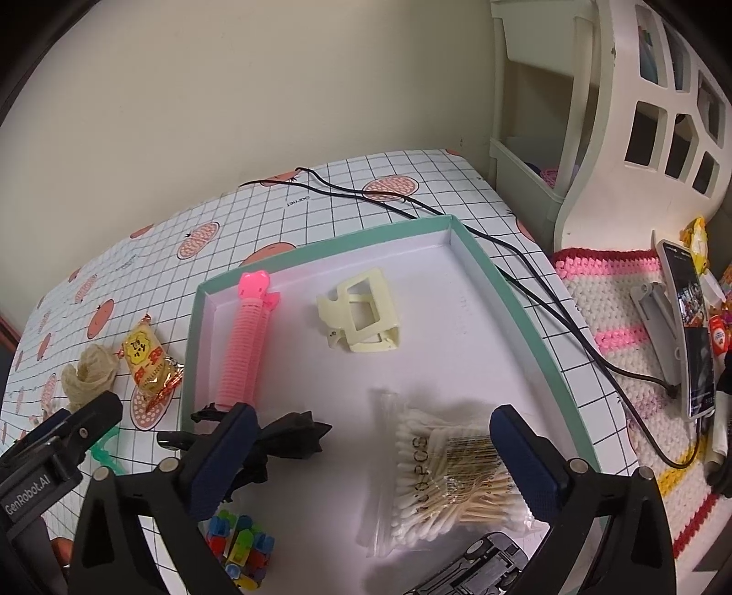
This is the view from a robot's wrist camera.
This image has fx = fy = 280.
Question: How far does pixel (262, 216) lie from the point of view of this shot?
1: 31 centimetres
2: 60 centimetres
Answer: 1

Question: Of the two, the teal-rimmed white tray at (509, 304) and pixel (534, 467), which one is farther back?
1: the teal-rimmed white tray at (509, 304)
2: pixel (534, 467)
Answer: 1

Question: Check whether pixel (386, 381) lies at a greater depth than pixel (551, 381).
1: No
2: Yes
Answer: 2

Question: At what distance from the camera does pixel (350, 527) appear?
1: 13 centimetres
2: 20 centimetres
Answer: 1

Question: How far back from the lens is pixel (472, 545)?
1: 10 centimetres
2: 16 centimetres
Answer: 1

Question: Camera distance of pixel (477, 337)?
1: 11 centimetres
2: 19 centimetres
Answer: 2

